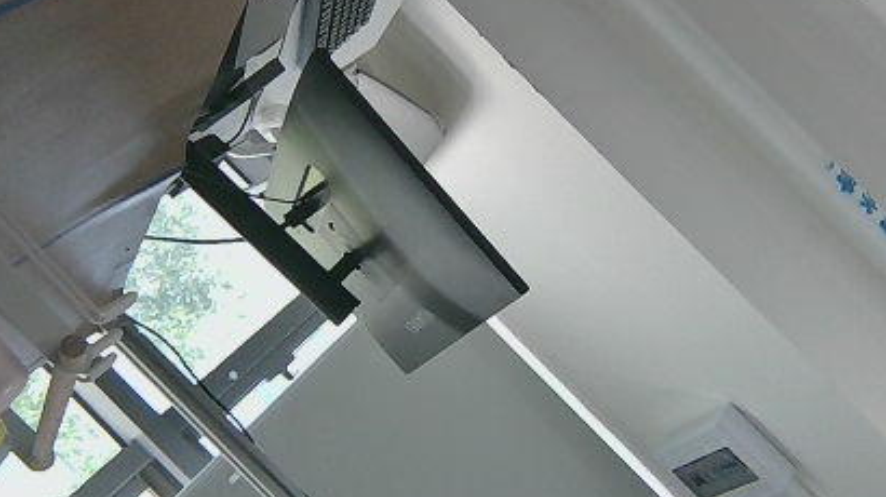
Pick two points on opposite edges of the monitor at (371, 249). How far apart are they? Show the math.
Physical span ≈ 31.3 cm
Opposite edges: (276, 140), (452, 342)
Span in pixels = √((452 − 276)² + (342 − 140)²) = 268 px
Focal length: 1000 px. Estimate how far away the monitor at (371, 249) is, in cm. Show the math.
Distance from the camera = focal length × physical span ÷ span in pixels = 1000 × 31.3 ÷ 268 = 116.8 cm
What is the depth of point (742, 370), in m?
2.468
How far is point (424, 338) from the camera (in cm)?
123.5
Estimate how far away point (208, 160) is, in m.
1.177
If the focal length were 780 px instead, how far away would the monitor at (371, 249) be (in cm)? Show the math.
Distance from the camera = focal length × physical span ÷ span in pixels = 780 × 31.3 ÷ 268 = 91.1 cm
